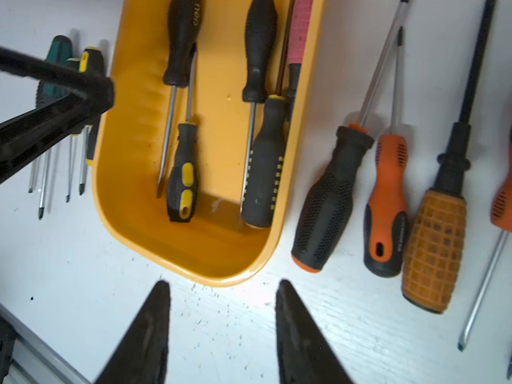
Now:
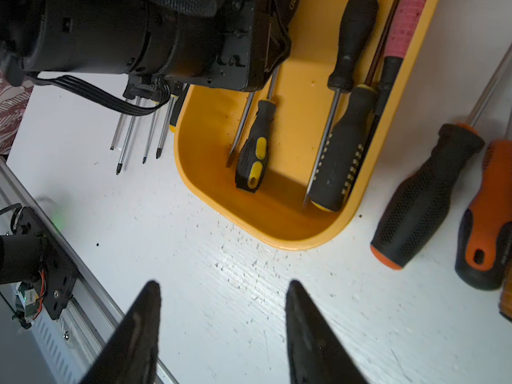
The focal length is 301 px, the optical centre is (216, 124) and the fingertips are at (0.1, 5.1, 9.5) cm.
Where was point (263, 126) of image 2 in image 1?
[187, 151]
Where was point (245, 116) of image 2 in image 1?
[167, 142]
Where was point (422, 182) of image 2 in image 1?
[326, 187]
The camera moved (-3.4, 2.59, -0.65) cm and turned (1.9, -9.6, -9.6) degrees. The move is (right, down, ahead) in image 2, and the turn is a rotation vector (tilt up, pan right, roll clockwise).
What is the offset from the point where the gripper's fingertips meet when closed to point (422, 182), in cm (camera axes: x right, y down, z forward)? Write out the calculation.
In image 1: (326, 187)
Lens distortion: small
Without the rotation = (326, 187) rotated by (-1.9, 9.6, 9.6) degrees = (374, 226)
Disparity in x = 374 - 422 = -48 px
Pixels from centre = 374 - 216 = 158 px
Depth = (focal length × move right - pixels from centre × move ahead) / disparity = (301 × (-3.4) - 158 × (-0.65)) / (-48) = (-1023.4 - (-102.7)) / (-48) = -920.7 / (-48) = 19.2 cm
Right of the camera ≈ 13.2 cm
Down from the camera ≈ 3.5 cm
Offset = (right, down, depth) - fingertips = (13.2, 3.5, 19.2) - (0.1, 5.1, 9.5) = (13.1, -1.6, 9.7) cm
Would closing now pinch that exact spot? no
